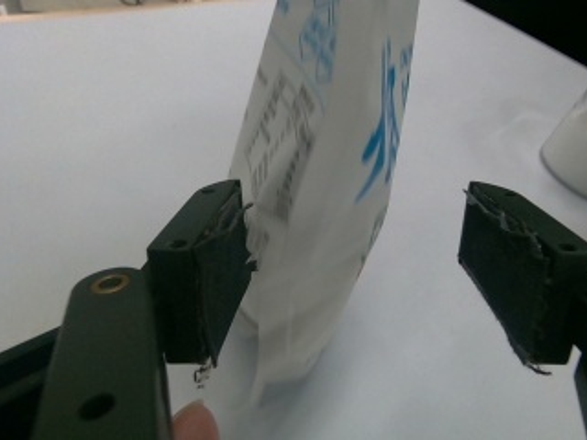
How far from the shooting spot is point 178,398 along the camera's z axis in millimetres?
152

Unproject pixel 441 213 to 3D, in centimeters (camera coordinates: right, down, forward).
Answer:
(9.5, -0.4, 24.7)

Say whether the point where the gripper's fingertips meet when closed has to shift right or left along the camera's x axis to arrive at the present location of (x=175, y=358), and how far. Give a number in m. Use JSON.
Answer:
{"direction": "left", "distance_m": 0.043}

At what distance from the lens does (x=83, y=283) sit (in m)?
0.077

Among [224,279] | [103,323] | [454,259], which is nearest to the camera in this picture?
[103,323]

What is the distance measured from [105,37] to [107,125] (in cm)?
11.1

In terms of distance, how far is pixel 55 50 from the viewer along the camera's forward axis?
290mm

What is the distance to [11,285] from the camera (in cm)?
17.1

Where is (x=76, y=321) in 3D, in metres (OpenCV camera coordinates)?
(-0.034, 0.016, 0.066)

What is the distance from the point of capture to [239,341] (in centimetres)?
17.0

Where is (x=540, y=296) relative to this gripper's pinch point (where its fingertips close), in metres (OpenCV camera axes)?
(0.028, 0.013, -0.037)

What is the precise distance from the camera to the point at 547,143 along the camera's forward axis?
31.3 cm

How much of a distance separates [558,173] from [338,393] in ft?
0.848

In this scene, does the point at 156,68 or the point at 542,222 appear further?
the point at 156,68

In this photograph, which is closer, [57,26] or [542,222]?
[542,222]

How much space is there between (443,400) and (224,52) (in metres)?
0.299

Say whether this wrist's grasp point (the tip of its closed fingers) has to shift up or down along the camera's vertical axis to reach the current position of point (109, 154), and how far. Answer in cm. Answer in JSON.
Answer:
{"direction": "up", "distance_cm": 3.8}

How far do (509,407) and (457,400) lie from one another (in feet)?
0.082

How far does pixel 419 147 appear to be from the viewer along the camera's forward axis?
0.292 m

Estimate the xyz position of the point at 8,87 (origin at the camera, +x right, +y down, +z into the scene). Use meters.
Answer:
(-0.171, -0.080, 0.255)

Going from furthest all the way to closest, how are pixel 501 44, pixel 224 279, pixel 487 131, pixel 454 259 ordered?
pixel 501 44 → pixel 487 131 → pixel 454 259 → pixel 224 279

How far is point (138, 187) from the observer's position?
21.8 cm

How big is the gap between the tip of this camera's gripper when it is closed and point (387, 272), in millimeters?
105

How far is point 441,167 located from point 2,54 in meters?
0.305

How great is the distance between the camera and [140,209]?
208 millimetres

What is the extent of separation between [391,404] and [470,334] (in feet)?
0.192

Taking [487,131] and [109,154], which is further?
[487,131]
